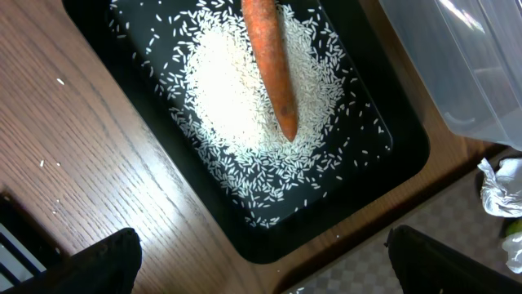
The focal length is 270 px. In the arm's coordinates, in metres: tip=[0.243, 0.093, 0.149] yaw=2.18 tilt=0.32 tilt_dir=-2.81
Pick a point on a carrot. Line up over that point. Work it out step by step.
Carrot: pixel (259, 13)
Where the gripper would land: (246, 159)
Gap right in the image ≈ 0.008 m
Gap up in the image ≈ 0.120 m
Image right, in the arm's axes = (cos(yaw), sin(yaw)) = (cos(2.18), sin(2.18)) = (-0.572, 0.820)
Image up, in the arm's axes = (-sin(yaw), cos(yaw)) = (-0.820, -0.572)
Move = gap right × image right + gap up × image up = 0.008 × (-0.572, 0.820) + 0.120 × (-0.820, -0.572) = (-0.103, -0.062) m
New position = tip + move = (0.243, 0.093) + (-0.103, -0.062) = (0.140, 0.031) m
Length of the move = √((-0.103)² + (-0.062)²) = 0.120 m
Already lined up (within 0.02 m)? 0.120 ≥ 0.02, so no
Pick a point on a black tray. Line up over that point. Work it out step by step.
Black tray: pixel (263, 244)
Where the gripper would land: (246, 159)
Gap right in the image ≈ 0.016 m
Gap up in the image ≈ -0.080 m
Image right, in the arm's axes = (cos(yaw), sin(yaw)) = (cos(2.18), sin(2.18)) = (-0.572, 0.820)
Image up, in the arm's axes = (-sin(yaw), cos(yaw)) = (-0.820, -0.572)
Move = gap right × image right + gap up × image up = 0.016 × (-0.572, 0.820) + (-0.080) × (-0.820, -0.572) = (0.056, 0.059) m
New position = tip + move = (0.243, 0.093) + (0.056, 0.059) = (0.299, 0.152) m
Length of the move = √(0.056² + 0.059²) = 0.081 m
Already lined up (within 0.02 m)? 0.081 ≥ 0.02, so no
